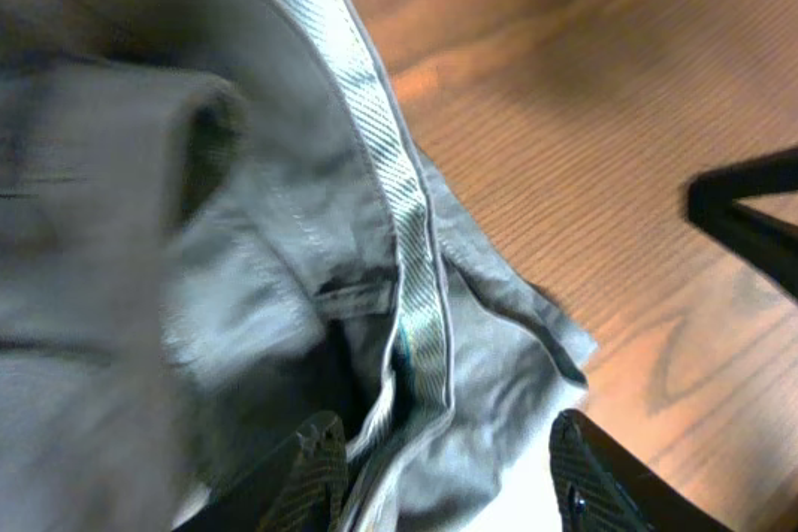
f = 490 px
Distance from the end of the fingers to the fabric near <241, 277>, please. Answer in centimeters.
12.8 centimeters
